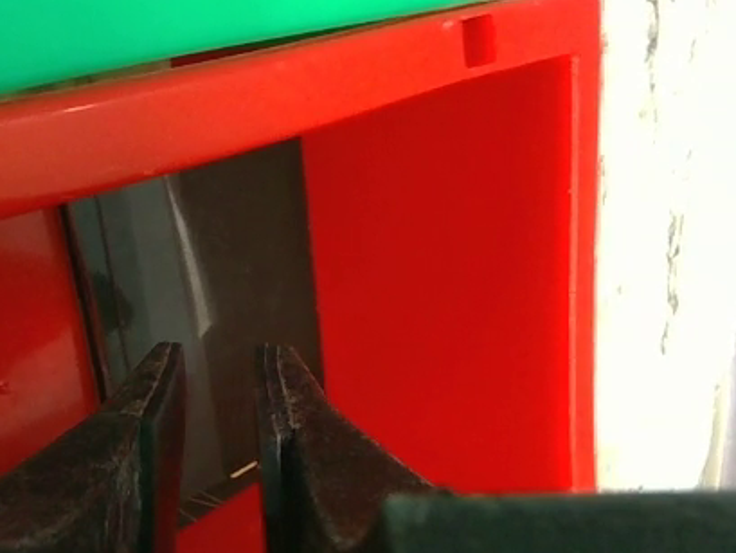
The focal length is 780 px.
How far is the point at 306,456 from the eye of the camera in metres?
0.09

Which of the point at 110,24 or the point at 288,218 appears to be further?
the point at 288,218

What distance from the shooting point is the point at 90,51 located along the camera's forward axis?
7.1 cm

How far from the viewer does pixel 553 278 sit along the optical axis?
5.81 inches

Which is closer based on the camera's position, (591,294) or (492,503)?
(492,503)

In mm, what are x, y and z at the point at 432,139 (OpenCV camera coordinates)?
(12, -27, 154)

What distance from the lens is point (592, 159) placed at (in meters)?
0.14

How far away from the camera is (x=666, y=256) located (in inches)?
14.36

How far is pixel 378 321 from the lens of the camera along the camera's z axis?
0.18 meters

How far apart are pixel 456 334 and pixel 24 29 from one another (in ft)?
0.38

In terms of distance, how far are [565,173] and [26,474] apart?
0.10 m

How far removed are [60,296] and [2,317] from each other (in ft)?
0.04

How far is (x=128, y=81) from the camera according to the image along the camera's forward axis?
0.249 ft

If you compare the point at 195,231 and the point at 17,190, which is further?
the point at 195,231

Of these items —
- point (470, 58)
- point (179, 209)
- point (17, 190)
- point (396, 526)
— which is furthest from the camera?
point (179, 209)

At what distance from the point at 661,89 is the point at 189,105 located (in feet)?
0.96

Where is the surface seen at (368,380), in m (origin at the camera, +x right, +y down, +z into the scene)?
(-0.001, 0.024, 0.186)

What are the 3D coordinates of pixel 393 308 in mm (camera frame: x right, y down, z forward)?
(5, 7, 174)

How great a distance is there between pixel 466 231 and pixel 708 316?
296mm

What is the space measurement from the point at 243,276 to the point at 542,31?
0.09 meters

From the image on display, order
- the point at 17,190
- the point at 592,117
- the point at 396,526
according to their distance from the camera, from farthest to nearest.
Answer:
the point at 592,117
the point at 17,190
the point at 396,526

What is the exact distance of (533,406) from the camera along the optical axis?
159mm

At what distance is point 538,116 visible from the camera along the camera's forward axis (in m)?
0.14
